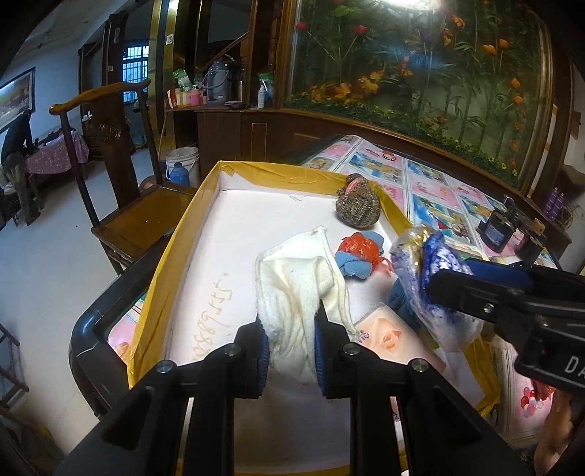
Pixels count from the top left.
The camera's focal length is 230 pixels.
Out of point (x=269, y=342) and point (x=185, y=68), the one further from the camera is point (x=185, y=68).
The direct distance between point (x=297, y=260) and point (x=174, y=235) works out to 9.7 cm.
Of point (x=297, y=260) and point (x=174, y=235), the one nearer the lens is point (x=297, y=260).
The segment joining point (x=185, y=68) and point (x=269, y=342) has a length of 226.4 cm.
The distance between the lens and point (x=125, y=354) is 12.3 cm.
